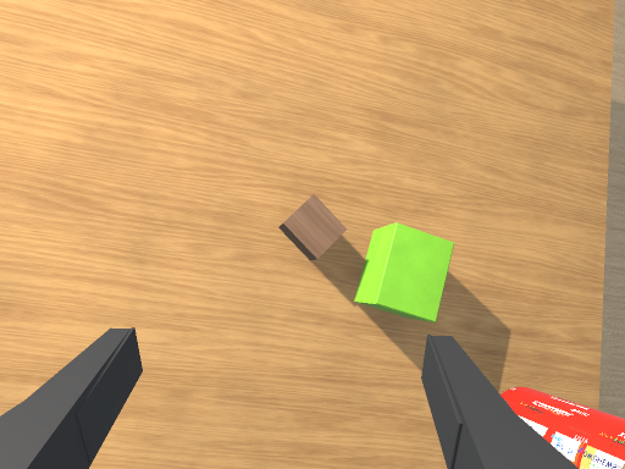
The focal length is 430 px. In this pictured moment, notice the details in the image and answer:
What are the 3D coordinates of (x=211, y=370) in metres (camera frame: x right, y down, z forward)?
(-0.069, 0.094, 0.297)

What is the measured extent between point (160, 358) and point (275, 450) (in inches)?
4.00

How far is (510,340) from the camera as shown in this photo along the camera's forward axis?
35.0 cm

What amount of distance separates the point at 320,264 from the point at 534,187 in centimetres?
20.1

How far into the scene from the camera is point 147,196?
301 mm

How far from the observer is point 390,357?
1.070ft

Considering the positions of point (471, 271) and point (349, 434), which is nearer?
point (349, 434)

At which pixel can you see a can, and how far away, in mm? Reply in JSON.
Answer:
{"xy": [571, 428], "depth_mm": 266}

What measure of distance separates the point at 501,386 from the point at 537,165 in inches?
7.44

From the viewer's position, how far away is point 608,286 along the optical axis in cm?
142.6

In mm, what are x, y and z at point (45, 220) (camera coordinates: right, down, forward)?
(-176, -9, 285)

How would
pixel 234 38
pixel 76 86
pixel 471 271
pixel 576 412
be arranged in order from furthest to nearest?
1. pixel 471 271
2. pixel 234 38
3. pixel 76 86
4. pixel 576 412

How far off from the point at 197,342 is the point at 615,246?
159.3 centimetres

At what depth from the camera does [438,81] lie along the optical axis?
36.3 cm

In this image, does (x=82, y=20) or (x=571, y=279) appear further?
(x=571, y=279)

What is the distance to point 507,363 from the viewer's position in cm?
34.7

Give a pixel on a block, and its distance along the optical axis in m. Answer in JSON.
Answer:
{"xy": [313, 229], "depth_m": 0.300}

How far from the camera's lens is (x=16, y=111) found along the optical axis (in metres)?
0.288

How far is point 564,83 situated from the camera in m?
0.391
